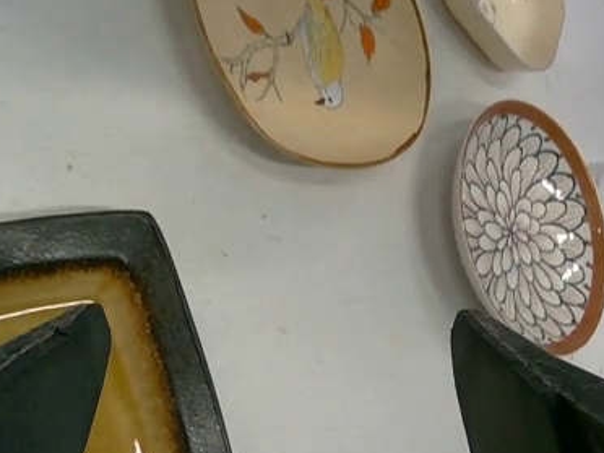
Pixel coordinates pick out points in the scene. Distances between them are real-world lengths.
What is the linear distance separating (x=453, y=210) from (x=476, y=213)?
59 mm

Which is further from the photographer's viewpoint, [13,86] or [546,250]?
[546,250]

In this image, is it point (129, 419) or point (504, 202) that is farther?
point (504, 202)

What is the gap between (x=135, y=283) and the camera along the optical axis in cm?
29.7

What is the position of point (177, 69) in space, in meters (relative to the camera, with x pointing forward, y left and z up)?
(0.358, 0.069, 0.087)

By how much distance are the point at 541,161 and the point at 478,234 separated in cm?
10.9

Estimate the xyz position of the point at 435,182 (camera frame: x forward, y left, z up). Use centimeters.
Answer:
(48.2, -10.1, 3.3)

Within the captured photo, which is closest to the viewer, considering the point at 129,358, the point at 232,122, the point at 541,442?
the point at 541,442

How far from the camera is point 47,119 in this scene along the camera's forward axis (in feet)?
1.004

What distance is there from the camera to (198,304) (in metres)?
0.337

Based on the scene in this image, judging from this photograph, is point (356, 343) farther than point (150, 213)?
Yes

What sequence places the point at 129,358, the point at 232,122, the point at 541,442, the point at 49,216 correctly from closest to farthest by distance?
1. the point at 541,442
2. the point at 49,216
3. the point at 129,358
4. the point at 232,122

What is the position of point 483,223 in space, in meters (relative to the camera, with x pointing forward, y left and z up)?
(0.502, -0.142, 0.002)

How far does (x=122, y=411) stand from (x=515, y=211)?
368 mm

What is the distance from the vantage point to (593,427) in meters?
0.076

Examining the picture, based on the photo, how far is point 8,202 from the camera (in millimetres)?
287

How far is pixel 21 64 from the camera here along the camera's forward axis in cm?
30.3

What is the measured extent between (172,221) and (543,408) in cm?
26.9

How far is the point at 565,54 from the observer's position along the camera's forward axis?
65.7 cm

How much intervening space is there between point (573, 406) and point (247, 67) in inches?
12.70

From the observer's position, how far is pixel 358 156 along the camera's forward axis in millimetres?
407

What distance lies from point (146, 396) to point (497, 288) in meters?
0.304

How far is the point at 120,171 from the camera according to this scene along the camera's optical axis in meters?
0.324
